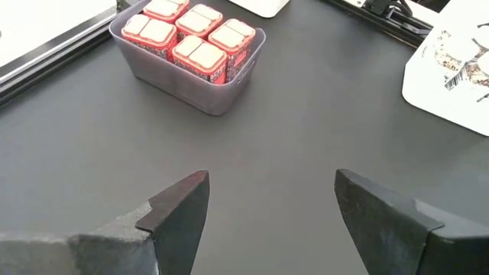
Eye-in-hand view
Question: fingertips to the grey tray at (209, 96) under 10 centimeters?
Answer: no

